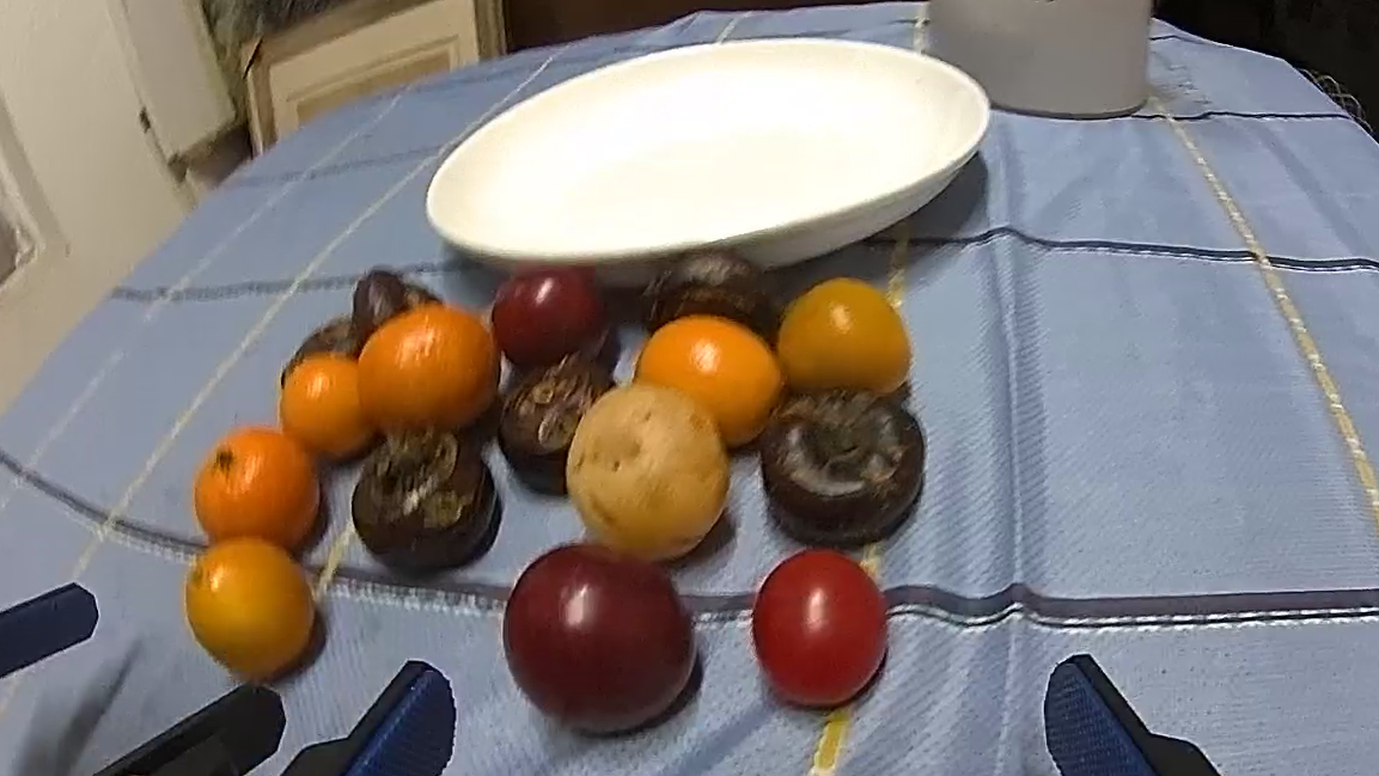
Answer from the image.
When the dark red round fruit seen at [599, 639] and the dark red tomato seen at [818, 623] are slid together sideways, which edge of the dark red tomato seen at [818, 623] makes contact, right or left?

left

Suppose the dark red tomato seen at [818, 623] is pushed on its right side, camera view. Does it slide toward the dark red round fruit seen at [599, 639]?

yes

